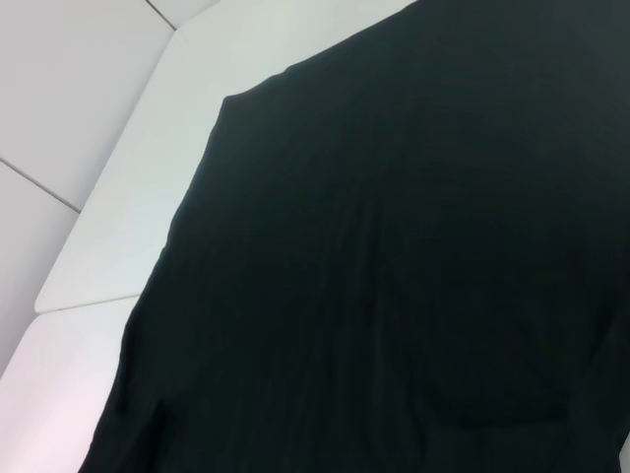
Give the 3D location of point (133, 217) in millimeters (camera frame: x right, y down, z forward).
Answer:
(-247, -27, 786)

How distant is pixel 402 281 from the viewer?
420 mm

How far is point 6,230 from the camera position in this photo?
0.857 meters

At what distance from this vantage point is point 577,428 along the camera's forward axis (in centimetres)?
29.7

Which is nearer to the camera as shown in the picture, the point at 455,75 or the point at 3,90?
the point at 455,75

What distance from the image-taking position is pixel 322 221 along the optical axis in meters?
0.516

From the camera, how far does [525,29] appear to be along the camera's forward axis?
490 millimetres

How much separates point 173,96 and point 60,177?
0.702 feet

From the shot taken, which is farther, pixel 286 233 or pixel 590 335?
pixel 286 233

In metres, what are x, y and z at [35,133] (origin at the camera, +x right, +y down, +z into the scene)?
(-0.426, -0.156, 0.898)

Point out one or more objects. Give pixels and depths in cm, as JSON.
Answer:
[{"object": "shirt", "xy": [394, 267], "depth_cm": 43.3}]

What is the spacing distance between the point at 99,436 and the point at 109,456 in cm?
3.3

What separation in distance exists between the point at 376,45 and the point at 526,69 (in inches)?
7.85

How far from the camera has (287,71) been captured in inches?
28.21

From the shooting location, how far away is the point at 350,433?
14.88 inches

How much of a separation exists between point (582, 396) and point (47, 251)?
2.654 feet

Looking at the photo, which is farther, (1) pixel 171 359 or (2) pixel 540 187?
(1) pixel 171 359

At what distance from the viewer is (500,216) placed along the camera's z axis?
15.71 inches
